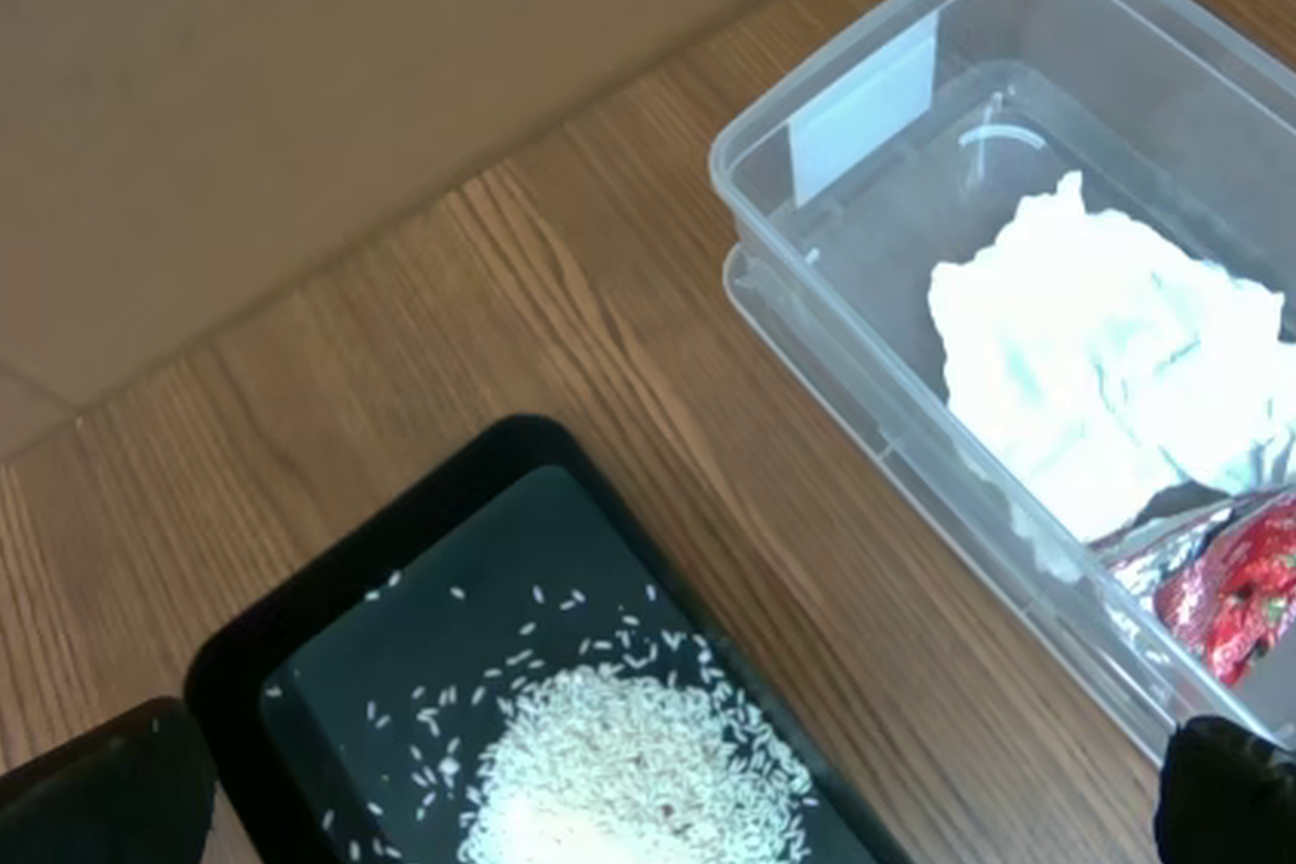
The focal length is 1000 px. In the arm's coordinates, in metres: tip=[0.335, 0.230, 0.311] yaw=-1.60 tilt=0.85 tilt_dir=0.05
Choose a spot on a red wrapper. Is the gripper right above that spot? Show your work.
Red wrapper: at (1233, 595)
Going straight down, the gripper lands at: (753, 798)
Gap right in the image ≈ 0.178 m
Gap up in the image ≈ 0.070 m
Image right, in the arm's axes = (cos(yaw), sin(yaw)) = (cos(-1.60), sin(-1.60)) = (-0.029, -1.000)
Image up, in the arm's axes = (-sin(yaw), cos(yaw)) = (1.000, -0.029)
Move = gap right × image right + gap up × image up = 0.178 × (-0.029, -1.000) + 0.070 × (1.000, -0.029) = (0.065, -0.180) m
Target = tip + move = (0.335, 0.230) + (0.065, -0.180) = (0.400, 0.050) m
Distance to move = √(0.065² + (-0.180)²) = 0.191 m
Lined up (within 0.02 m)? 0.191 ≥ 0.02, so no
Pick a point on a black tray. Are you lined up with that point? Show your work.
Black tray: at (396, 617)
Going straight down, the gripper lands at: (753, 798)
Gap right in the image ≈ -0.152 m
Gap up in the image ≈ 0.072 m
Image right, in the arm's axes = (cos(yaw), sin(yaw)) = (cos(-1.60), sin(-1.60)) = (-0.029, -1.000)
Image up, in the arm's axes = (-sin(yaw), cos(yaw)) = (1.000, -0.029)
Move = gap right × image right + gap up × image up = -0.152 × (-0.029, -1.000) + 0.072 × (1.000, -0.029) = (0.076, 0.150) m
Target = tip + move = (0.335, 0.230) + (0.076, 0.150) = (0.411, 0.380) m
Distance to move = √(0.076² + 0.150²) = 0.168 m
Lined up (within 0.02 m)? 0.168 ≥ 0.02, so no
